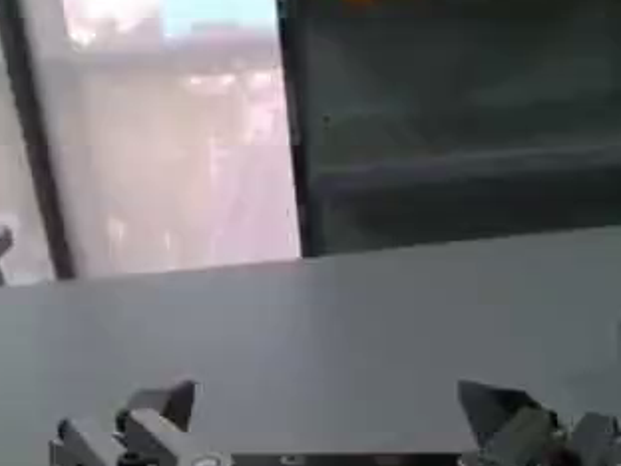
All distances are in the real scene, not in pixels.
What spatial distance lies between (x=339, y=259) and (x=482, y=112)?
3.068 ft

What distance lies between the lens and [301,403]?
392 mm

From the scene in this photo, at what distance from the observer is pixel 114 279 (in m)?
0.599

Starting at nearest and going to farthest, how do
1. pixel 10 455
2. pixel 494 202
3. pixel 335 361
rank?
1. pixel 10 455
2. pixel 335 361
3. pixel 494 202

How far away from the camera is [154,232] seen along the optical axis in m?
1.811

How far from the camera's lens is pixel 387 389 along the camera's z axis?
0.398 metres

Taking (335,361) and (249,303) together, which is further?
(249,303)

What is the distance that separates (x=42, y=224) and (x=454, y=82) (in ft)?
3.805

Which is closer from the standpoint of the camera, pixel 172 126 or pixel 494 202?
pixel 494 202

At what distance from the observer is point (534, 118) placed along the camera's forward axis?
134.3 cm

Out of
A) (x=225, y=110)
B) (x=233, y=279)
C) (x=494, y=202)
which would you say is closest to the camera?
(x=233, y=279)

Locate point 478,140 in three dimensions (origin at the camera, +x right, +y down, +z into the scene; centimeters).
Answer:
(30.9, -17.0, 122.1)

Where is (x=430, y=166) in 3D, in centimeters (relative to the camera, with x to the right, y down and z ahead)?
(20.2, -11.2, 111.9)

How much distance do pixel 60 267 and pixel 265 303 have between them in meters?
1.485

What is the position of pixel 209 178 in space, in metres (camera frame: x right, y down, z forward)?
(-0.270, -0.146, 1.751)

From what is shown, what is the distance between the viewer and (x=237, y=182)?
5.750 ft

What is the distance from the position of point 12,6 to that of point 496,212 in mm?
1292

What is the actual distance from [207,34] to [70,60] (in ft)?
1.206

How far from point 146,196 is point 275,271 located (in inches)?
49.99

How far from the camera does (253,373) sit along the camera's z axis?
1.404 ft

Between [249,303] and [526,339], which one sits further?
[249,303]

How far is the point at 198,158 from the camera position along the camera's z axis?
5.693 feet

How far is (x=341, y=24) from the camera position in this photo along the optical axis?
141.8cm
